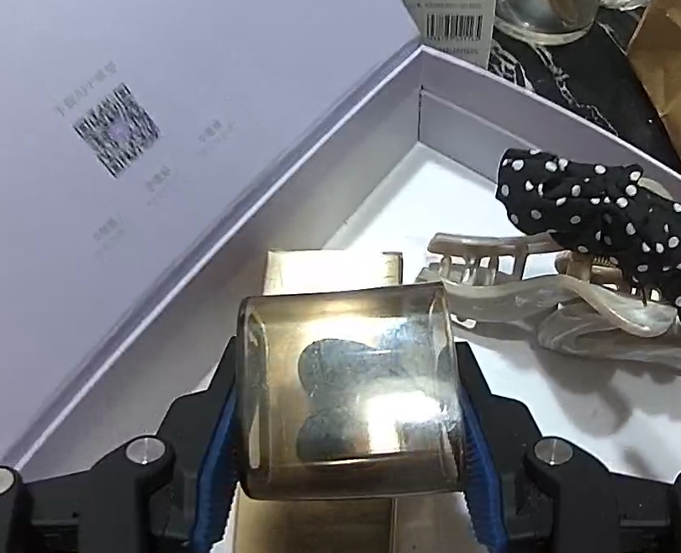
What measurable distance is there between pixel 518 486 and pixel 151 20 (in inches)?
5.55

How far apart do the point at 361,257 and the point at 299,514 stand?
8.1 cm

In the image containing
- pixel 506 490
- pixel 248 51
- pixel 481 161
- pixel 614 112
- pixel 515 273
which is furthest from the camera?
pixel 614 112

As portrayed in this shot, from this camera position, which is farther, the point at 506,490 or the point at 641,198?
the point at 641,198

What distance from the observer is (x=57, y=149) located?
0.118m

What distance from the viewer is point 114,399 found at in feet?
0.486

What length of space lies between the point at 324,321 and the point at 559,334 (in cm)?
10.3

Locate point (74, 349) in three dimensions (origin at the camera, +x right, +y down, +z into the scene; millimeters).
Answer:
(-75, 22, 132)

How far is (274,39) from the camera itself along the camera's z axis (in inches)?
5.76

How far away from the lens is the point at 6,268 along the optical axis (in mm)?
116

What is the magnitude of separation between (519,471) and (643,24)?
23.9cm

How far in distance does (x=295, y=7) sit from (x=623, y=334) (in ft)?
0.509

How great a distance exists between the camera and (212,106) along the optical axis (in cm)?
14.0

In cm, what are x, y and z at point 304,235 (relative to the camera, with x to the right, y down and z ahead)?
(-1.3, -1.5, 18.9)

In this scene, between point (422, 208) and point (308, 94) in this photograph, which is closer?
point (308, 94)

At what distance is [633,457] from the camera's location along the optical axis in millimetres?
160

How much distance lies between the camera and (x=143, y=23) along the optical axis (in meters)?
0.123

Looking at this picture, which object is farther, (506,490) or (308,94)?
(308,94)

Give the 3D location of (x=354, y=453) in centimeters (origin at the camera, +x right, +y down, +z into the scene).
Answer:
(0.2, 3.3, 9.2)

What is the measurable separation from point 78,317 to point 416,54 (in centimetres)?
14.8

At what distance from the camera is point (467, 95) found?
0.186 metres

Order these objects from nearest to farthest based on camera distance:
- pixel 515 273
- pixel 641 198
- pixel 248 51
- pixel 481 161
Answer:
pixel 641 198, pixel 248 51, pixel 515 273, pixel 481 161

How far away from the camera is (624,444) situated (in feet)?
0.534
